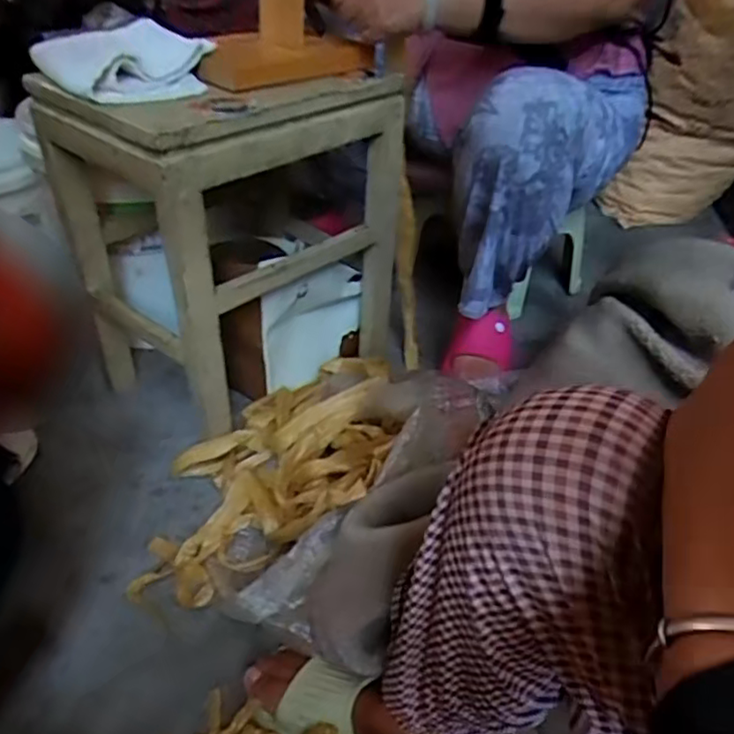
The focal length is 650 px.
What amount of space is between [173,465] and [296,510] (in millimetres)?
233

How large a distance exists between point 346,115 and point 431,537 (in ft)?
1.699

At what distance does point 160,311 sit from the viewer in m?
1.026

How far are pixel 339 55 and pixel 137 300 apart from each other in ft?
1.664

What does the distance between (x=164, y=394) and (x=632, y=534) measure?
0.850m

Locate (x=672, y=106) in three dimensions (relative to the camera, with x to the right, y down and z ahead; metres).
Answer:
(0.635, -0.541, 1.343)

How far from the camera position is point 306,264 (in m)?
0.804

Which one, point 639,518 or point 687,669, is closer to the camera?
point 687,669

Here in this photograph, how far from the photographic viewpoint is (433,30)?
73.0 cm

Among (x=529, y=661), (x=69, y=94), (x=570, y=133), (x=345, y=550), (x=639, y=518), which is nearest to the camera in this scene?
(x=639, y=518)

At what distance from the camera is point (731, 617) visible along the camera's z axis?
0.680 ft

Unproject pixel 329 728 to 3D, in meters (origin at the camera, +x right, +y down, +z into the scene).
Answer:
(-0.033, 0.313, 0.561)

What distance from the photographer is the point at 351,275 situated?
959 millimetres

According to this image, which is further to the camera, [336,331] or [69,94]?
[336,331]

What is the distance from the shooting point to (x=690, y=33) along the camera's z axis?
1327mm

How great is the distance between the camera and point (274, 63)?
0.767m

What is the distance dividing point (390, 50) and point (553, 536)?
627 millimetres

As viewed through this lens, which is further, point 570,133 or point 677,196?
point 677,196

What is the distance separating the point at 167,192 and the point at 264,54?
261 mm

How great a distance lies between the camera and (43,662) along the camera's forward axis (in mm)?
654

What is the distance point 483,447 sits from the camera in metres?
0.337

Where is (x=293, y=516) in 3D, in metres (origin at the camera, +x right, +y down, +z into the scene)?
(-0.080, 0.163, 0.706)

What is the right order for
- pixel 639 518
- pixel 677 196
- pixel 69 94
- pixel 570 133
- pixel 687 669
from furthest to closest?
pixel 677 196 > pixel 570 133 > pixel 69 94 > pixel 639 518 > pixel 687 669
